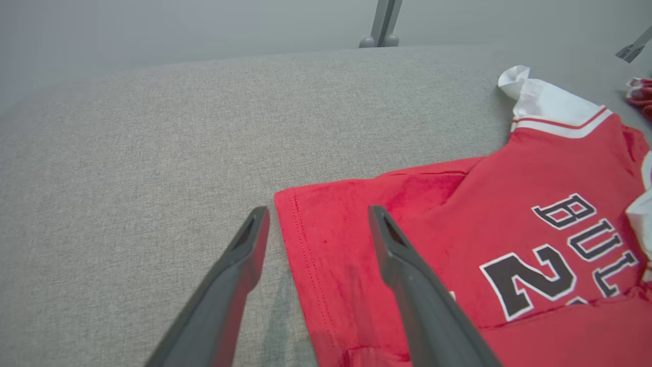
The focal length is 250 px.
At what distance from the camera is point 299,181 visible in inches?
8.63

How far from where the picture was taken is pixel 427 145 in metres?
0.250

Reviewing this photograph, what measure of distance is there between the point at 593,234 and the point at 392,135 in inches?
7.84

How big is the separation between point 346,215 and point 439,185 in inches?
3.55

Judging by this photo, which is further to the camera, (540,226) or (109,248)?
(540,226)

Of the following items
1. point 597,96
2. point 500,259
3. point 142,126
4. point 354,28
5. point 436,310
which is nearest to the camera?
point 436,310

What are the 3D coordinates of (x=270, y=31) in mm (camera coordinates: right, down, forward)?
(-124, -362, 553)

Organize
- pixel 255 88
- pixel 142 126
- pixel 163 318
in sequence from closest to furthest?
pixel 163 318 < pixel 142 126 < pixel 255 88

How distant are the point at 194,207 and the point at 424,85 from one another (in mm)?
289

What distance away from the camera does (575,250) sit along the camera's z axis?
0.667 ft

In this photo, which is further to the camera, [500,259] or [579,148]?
[579,148]

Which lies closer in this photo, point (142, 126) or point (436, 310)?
point (436, 310)

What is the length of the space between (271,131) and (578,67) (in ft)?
1.690

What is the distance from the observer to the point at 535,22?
68.9 centimetres

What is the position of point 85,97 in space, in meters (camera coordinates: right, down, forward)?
(-0.282, -0.112, 0.279)

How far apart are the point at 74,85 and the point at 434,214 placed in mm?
440

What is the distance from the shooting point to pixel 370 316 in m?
0.169

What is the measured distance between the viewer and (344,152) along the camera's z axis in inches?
9.39

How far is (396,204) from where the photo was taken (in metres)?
0.206

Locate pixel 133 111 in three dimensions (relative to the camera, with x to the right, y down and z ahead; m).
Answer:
(-0.208, -0.088, 0.262)

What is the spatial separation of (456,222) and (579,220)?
0.404 ft

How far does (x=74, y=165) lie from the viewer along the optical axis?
0.726 ft

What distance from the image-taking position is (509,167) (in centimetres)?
23.1
